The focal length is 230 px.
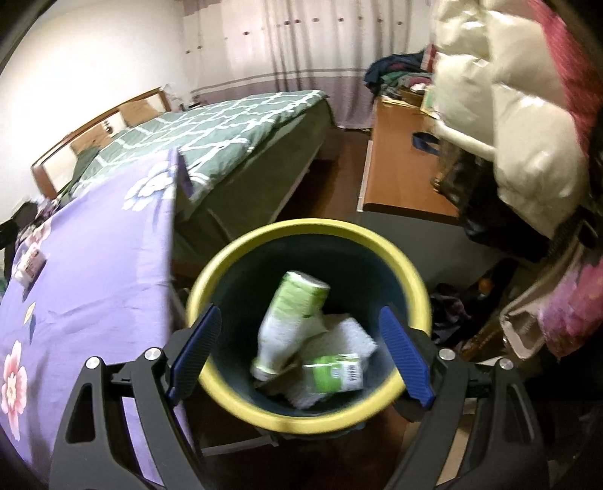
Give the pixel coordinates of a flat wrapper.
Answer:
(32, 264)

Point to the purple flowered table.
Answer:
(94, 271)

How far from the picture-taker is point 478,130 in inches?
7.35

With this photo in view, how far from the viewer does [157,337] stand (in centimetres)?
13.8

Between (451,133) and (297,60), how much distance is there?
273.8 cm

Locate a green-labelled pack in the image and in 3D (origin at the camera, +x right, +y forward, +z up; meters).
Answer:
(335, 373), at (0.043, 0.238, -0.148)

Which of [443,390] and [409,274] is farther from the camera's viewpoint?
[409,274]

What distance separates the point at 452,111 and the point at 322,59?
2.63m

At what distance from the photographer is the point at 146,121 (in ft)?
6.10

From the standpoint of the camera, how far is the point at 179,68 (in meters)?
2.19

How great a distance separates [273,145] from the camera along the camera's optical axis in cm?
99.0

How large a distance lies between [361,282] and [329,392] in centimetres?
14.3

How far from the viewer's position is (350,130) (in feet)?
8.32

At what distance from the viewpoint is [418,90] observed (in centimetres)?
119.7

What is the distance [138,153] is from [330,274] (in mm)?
1666

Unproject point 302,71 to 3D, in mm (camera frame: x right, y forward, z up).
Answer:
(45, 2155, 2050)

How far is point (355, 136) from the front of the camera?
242.8cm

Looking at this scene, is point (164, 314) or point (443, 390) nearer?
point (443, 390)

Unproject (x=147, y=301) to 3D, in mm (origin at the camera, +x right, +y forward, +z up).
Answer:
(-128, 162, -46)

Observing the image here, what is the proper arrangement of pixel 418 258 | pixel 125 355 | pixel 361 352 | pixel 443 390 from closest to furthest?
pixel 443 390 < pixel 125 355 < pixel 361 352 < pixel 418 258
